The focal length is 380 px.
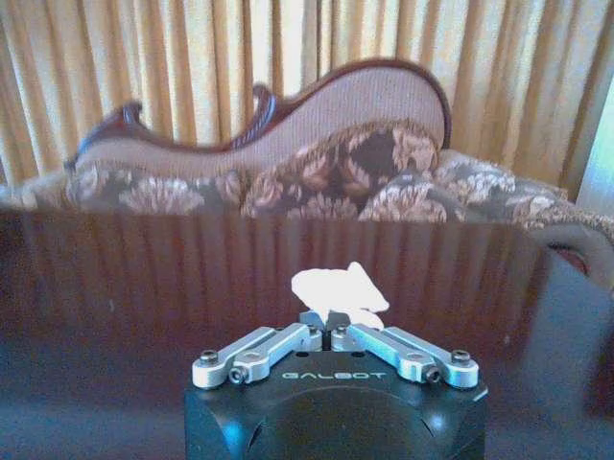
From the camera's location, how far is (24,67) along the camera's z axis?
204.0 cm

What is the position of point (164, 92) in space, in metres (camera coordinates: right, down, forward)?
(-0.773, -0.785, 2.085)

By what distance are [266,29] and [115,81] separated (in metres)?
0.89

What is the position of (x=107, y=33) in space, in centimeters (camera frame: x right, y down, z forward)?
(-103.5, -106.3, 197.3)

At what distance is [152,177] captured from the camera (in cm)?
149.2

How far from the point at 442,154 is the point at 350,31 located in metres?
0.96

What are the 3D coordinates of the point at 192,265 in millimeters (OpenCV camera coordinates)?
(-111, 33, 378)

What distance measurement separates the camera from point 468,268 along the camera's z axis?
0.38m

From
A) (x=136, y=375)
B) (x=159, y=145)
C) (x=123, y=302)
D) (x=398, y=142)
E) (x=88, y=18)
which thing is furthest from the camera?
(x=88, y=18)

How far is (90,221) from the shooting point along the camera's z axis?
48.0cm

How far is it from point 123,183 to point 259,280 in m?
1.29

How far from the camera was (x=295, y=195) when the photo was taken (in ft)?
4.55

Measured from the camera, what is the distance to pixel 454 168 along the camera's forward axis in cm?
130.1

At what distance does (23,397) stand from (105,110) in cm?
227.7

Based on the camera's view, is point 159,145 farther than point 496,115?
No

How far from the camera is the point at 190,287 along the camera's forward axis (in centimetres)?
33.8

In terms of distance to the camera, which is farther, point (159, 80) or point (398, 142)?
point (159, 80)

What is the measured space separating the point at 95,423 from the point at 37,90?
250.0cm

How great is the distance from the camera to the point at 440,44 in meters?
1.96

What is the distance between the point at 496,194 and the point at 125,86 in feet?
6.55

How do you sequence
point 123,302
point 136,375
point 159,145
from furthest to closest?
1. point 159,145
2. point 123,302
3. point 136,375

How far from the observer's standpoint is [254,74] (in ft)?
6.60
